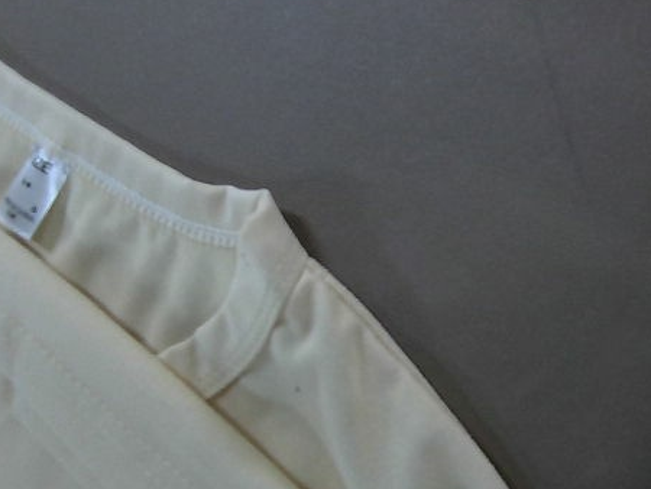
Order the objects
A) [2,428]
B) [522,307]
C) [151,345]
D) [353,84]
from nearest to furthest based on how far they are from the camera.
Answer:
1. [522,307]
2. [353,84]
3. [151,345]
4. [2,428]

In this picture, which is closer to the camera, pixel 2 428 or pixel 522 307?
pixel 522 307

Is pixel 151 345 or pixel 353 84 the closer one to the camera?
pixel 353 84

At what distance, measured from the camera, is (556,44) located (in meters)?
0.15

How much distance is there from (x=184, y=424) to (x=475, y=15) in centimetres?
12.8

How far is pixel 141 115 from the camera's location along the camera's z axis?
20.1cm

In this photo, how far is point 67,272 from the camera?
0.20 metres

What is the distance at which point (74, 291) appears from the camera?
200mm

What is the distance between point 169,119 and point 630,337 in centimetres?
13.6

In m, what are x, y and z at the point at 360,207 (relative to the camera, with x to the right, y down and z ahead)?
(0.009, -0.009, 0.170)

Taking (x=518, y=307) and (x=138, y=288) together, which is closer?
(x=518, y=307)

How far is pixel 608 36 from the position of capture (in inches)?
5.78

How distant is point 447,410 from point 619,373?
4.0cm

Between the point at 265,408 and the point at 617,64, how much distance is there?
0.391ft

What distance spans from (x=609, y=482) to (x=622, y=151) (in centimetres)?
7.3

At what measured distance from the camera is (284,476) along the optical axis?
0.17m

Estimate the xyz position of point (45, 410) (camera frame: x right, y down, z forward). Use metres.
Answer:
(-0.083, 0.050, 0.205)

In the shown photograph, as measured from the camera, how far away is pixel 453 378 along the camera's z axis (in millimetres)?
158

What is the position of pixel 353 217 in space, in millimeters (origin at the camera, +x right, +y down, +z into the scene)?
(7, -7, 171)

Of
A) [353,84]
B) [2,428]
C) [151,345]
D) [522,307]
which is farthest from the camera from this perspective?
[2,428]

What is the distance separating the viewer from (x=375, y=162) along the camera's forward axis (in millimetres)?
169

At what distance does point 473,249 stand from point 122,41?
0.401 ft

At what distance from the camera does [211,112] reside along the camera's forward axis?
191mm
